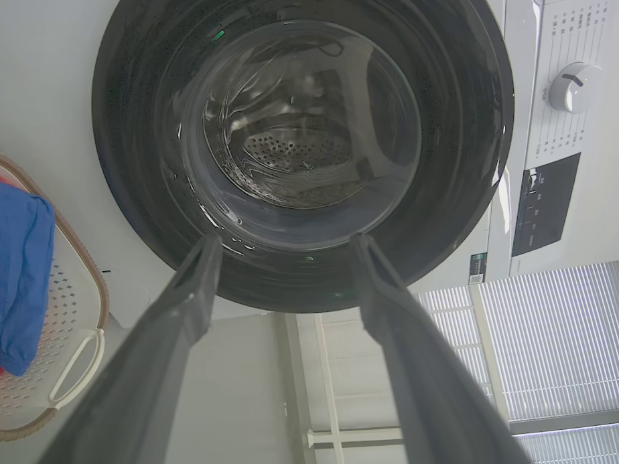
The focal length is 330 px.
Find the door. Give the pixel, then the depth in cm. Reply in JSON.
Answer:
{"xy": [298, 139], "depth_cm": 47.5}

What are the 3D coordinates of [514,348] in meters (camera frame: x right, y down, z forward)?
(1.209, 0.690, 2.004)

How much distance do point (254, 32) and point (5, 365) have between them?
0.516 metres

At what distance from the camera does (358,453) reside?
2.014 metres

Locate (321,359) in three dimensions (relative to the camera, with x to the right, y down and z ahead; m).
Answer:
(0.069, 0.830, 2.158)

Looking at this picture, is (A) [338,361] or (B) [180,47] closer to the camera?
(B) [180,47]

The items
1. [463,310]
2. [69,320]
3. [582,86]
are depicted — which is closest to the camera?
[582,86]

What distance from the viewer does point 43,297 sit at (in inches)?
16.10

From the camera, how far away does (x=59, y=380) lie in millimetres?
407

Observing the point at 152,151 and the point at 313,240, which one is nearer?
the point at 152,151

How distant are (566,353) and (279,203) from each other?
2234 mm

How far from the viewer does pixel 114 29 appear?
1.069 ft

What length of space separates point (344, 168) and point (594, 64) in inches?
13.13

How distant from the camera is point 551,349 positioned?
198.0cm

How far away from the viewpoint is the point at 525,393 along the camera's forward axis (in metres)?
1.969

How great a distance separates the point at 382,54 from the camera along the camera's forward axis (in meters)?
0.390

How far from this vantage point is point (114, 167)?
1.336ft

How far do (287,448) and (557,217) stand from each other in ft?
5.715
